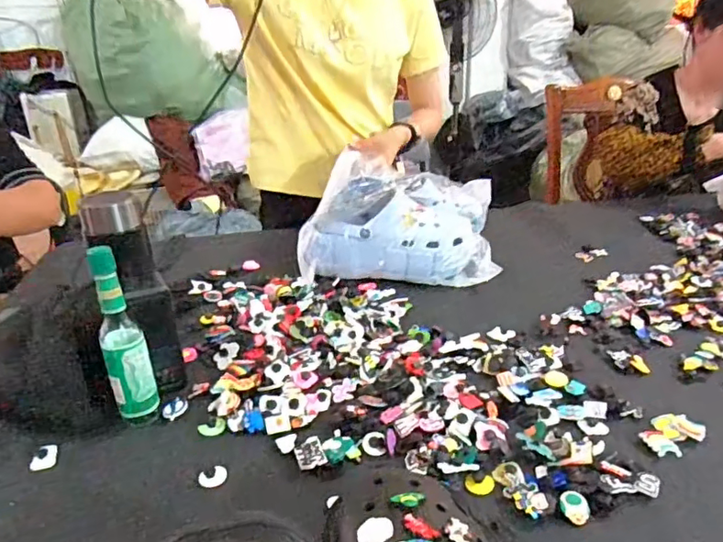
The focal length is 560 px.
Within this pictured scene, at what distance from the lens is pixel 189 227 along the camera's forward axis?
8.386ft

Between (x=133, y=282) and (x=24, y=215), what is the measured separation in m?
0.666

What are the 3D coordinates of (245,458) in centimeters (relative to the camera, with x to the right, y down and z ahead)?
(-11.0, 17.9, 52.8)

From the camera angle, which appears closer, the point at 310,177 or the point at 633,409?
the point at 633,409

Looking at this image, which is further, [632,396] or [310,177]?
[310,177]

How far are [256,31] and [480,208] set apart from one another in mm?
493

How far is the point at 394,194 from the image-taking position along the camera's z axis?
2.885 ft

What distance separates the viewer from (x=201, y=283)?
85.3 centimetres

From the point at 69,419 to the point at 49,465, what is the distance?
0.178ft

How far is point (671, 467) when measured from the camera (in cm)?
49.4

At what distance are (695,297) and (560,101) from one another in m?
1.066

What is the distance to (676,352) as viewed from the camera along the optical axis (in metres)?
0.658

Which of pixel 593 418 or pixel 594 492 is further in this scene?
pixel 593 418

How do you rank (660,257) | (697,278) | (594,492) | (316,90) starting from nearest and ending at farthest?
(594,492) < (697,278) < (660,257) < (316,90)

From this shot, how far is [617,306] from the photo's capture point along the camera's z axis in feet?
2.481

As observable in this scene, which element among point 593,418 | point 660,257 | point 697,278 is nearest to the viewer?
point 593,418

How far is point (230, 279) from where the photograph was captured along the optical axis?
88.2 cm

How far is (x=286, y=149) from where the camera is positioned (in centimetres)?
107.5

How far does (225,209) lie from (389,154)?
69.27 inches

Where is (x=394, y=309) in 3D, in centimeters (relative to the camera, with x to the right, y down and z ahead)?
(4.8, 5.5, 78.2)

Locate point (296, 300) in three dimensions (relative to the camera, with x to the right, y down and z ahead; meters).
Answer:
(-0.087, 0.041, 0.763)

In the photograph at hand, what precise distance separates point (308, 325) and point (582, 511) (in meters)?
0.380

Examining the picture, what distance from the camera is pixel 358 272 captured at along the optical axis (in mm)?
846
